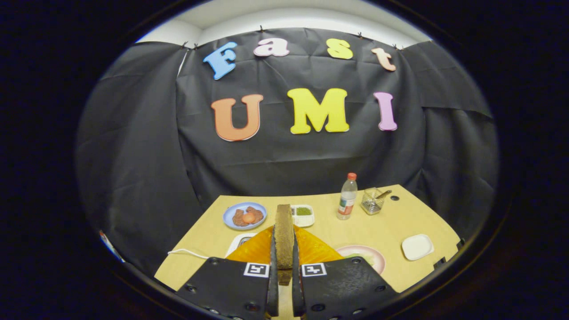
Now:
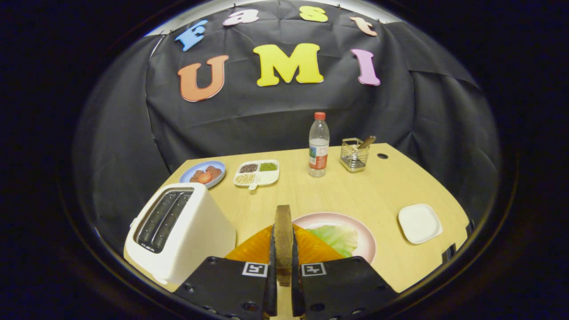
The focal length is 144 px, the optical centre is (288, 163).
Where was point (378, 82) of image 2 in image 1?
[395, 127]
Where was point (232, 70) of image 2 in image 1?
[266, 113]
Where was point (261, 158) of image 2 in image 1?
[295, 202]
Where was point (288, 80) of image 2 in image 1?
[318, 129]
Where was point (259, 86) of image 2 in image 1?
[292, 134]
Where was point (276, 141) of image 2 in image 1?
[305, 184]
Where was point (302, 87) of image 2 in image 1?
[330, 136]
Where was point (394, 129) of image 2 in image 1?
[406, 169]
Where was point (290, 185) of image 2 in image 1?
[323, 227]
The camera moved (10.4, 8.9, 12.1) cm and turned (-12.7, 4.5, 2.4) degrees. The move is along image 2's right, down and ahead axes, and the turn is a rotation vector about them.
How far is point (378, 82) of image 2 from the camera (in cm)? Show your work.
Match in image 1: (395, 127)
Lens distortion: too large to triangulate
Depth by eye ≈ 61.9 cm
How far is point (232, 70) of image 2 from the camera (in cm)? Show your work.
Match in image 1: (266, 113)
Lens distortion: too large to triangulate
Depth by eye ≈ 55.6 cm
